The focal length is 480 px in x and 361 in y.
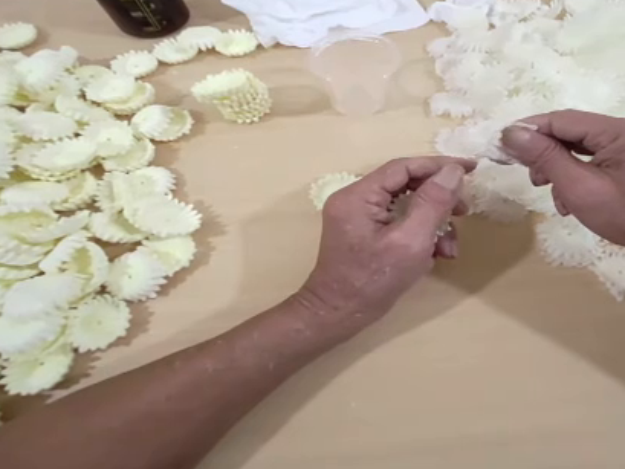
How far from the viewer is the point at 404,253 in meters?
0.260

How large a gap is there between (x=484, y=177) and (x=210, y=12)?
355 millimetres

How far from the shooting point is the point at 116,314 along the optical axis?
0.357 m

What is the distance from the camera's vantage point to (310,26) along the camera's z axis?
42.3 centimetres

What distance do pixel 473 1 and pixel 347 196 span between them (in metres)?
0.329

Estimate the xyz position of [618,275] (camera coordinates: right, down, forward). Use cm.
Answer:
(21.1, 3.8, 32.5)

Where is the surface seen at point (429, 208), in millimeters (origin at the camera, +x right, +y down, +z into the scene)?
(66, -18, 267)

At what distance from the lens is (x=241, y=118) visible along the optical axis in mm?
392

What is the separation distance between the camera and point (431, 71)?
39.6 centimetres

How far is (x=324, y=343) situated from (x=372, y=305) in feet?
0.122

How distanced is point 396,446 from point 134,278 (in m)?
0.208

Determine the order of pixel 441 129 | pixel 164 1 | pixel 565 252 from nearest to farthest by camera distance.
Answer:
pixel 565 252, pixel 441 129, pixel 164 1

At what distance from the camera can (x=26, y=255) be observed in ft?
1.101

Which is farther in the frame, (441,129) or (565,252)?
(441,129)

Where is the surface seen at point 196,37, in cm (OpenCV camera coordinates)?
(-11.0, -24.2, 42.5)

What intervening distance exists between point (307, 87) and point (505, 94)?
0.171m

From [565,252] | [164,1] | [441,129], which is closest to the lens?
[565,252]

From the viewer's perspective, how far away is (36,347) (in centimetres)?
33.6

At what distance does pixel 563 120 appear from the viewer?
0.787 feet

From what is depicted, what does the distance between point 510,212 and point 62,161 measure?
0.332 m

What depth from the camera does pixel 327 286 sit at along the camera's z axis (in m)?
0.282
